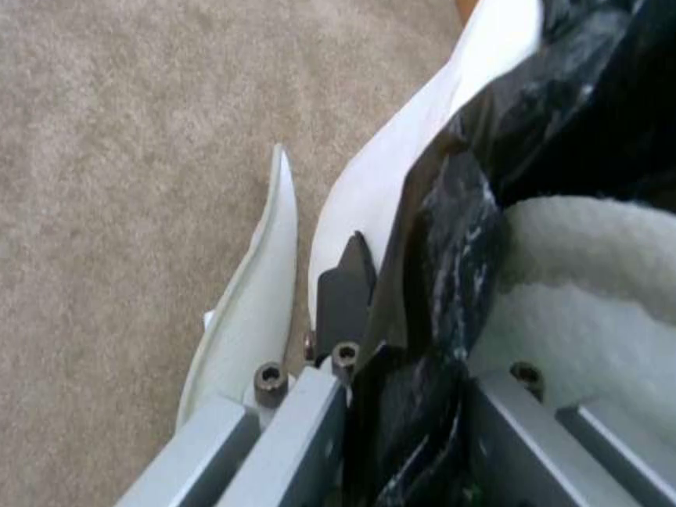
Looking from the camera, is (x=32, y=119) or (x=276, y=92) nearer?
(x=32, y=119)

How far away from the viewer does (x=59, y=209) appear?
13.47 inches

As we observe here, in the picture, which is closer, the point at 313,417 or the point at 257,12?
the point at 313,417

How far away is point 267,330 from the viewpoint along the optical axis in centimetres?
31.9

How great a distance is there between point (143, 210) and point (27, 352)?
131mm

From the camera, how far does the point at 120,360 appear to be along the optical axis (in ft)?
1.027

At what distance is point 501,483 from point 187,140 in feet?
1.387

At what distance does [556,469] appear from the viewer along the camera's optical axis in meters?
0.065

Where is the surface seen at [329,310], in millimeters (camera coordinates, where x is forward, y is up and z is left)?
(124, -14, 3)

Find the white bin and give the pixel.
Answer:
(399, 161)

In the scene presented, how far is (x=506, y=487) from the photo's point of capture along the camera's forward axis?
0.077 m

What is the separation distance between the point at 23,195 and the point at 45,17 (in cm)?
18.0

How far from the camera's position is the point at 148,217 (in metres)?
0.372

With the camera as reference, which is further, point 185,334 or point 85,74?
point 85,74

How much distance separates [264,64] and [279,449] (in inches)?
20.19

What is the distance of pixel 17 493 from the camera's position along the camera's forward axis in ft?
0.842

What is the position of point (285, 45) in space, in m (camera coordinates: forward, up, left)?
(0.557, 0.226, 0.077)

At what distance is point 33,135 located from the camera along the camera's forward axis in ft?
1.179
